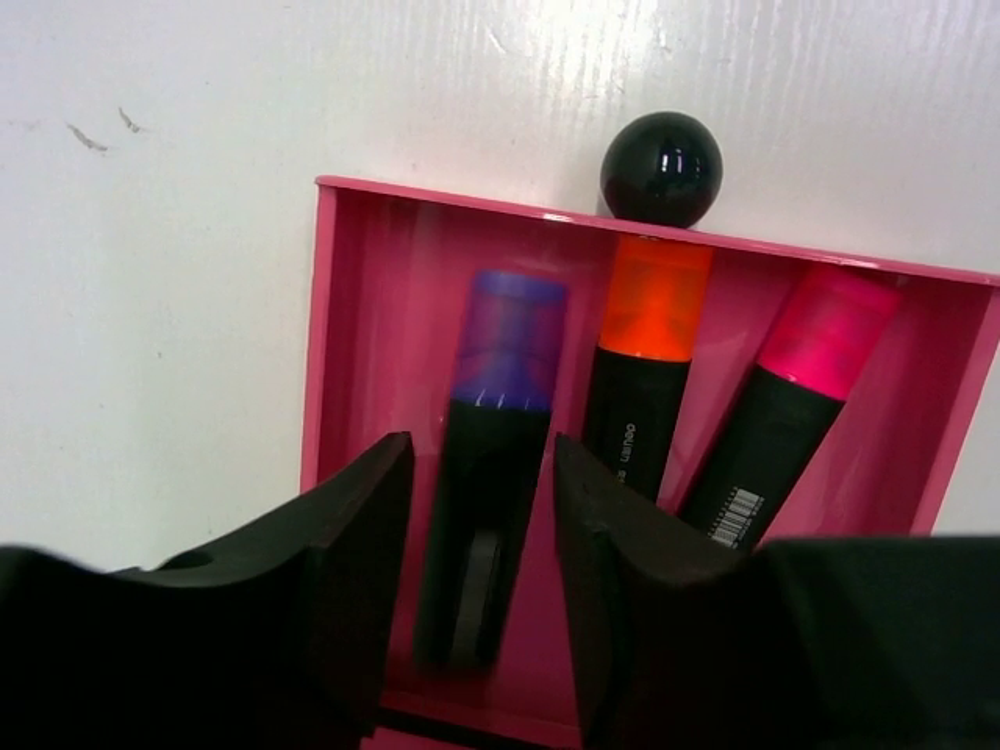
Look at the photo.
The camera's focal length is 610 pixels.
Does the purple highlighter @ <516, 313> or the pink highlighter @ <821, 342> sit farther from the camera?
Answer: The pink highlighter
How wide does the purple highlighter @ <516, 313> measure? Measure in millimeters. A rough figure will do.
Answer: 23 millimetres
From the image, estimate how long the purple highlighter @ <516, 313> really is. Measure in millimeters. A rough figure will do.
Answer: 91 millimetres
i need the depth for the pink tray @ <400, 250>
Measure in millimeters. A rough figure will do.
Answer: 188 millimetres
I'm wondering how far the pink highlighter @ <821, 342> is from the purple highlighter @ <516, 313>. Measure in millimeters. A rough figure will do.
Answer: 88 millimetres
